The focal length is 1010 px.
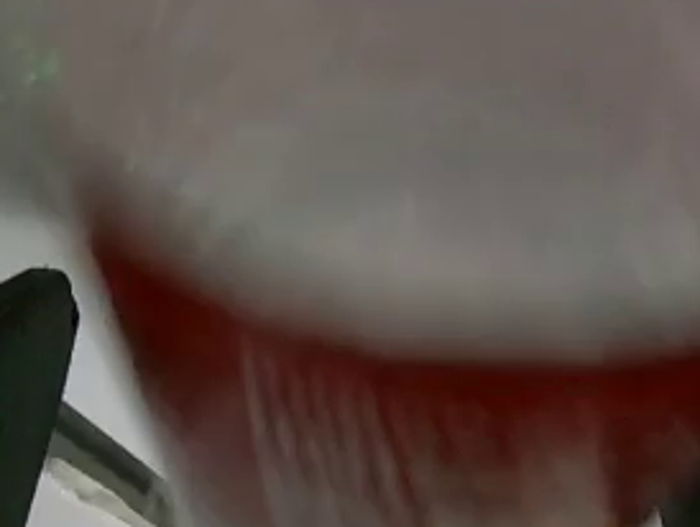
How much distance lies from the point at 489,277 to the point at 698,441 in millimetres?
34

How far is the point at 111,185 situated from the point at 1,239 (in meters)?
0.034

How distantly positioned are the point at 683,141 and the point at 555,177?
0.054 feet

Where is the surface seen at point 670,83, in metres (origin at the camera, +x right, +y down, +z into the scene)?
(0.038, -0.021, 0.116)

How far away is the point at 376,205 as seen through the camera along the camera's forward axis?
131 millimetres

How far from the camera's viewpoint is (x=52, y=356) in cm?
14.3

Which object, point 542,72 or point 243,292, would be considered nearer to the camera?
point 542,72

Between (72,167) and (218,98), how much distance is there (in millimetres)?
32

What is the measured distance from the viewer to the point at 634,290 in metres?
0.140

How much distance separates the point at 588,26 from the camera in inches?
4.37

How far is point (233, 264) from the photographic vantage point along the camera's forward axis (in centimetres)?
14.4

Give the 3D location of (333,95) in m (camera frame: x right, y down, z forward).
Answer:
(-0.002, -0.021, 0.122)

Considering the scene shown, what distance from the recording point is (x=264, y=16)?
0.378 ft

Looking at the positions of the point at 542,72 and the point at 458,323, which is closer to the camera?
the point at 542,72

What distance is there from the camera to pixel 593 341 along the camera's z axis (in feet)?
0.472

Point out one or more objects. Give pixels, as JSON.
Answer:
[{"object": "red-label bottle", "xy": [453, 402]}]

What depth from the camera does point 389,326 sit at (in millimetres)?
142
